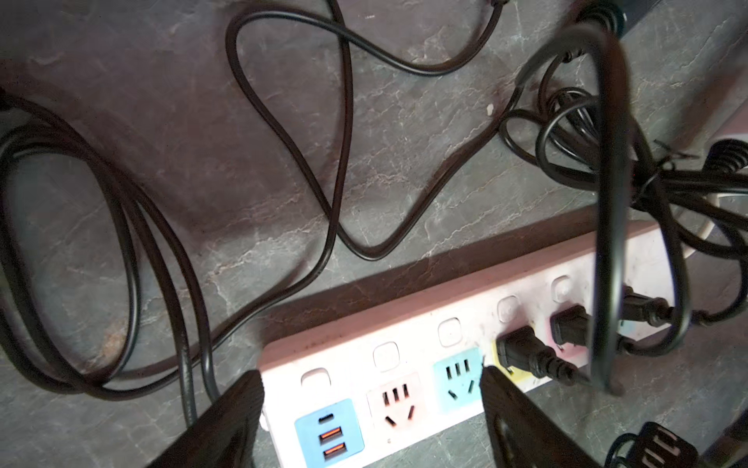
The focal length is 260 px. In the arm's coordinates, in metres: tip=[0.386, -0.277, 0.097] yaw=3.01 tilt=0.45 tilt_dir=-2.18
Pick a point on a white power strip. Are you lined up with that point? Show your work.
White power strip: pixel (370, 381)
Spot straight below the gripper: (344, 304)
Offset right in the image: about 0.012 m
Offset up in the image: about -0.035 m
Image right, in the arm's axes = (cos(yaw), sin(yaw)) = (cos(3.01), sin(3.01)) = (-0.991, 0.131)
Image up, in the arm's axes = (-sin(yaw), cos(yaw)) = (-0.131, -0.991)
Move = offset right * image right + offset up * image up = 0.012 * (-0.991, 0.131) + (-0.035) * (-0.131, -0.991) = (-0.007, 0.036) m
New position = tip + move = (0.386, -0.277) + (-0.007, 0.036) = (0.379, -0.241) m
Distance to move = sqrt((-0.007)^2 + 0.036^2) = 0.037 m
Lined up (within 0.02 m)? 0.037 >= 0.02, so no
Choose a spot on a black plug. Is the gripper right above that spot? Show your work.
Black plug: pixel (526, 353)
Spot straight below the gripper: (344, 304)
Offset right in the image: about 0.102 m
Offset up in the image: about -0.021 m
Image right, in the arm's axes = (cos(yaw), sin(yaw)) = (cos(3.01), sin(3.01)) = (-0.991, 0.131)
Image up, in the arm's axes = (-sin(yaw), cos(yaw)) = (-0.131, -0.991)
Move = offset right * image right + offset up * image up = 0.102 * (-0.991, 0.131) + (-0.021) * (-0.131, -0.991) = (-0.098, 0.034) m
New position = tip + move = (0.386, -0.277) + (-0.098, 0.034) = (0.288, -0.243) m
Distance to move = sqrt((-0.098)^2 + 0.034^2) = 0.104 m
Lined up (within 0.02 m)? 0.104 >= 0.02, so no
